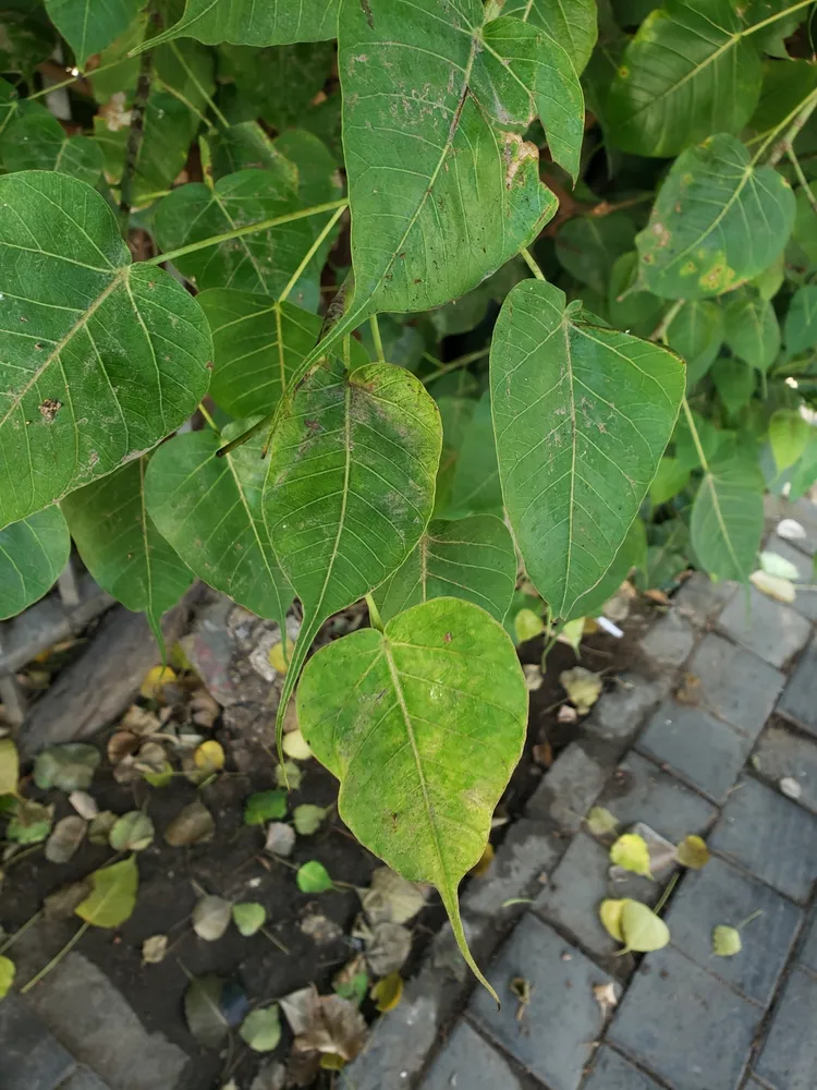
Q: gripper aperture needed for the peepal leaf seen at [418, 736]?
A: 0.090 metres.
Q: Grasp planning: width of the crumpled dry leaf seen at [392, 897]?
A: 0.059 metres.
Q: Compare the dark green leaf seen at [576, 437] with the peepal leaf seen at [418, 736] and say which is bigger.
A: The peepal leaf.
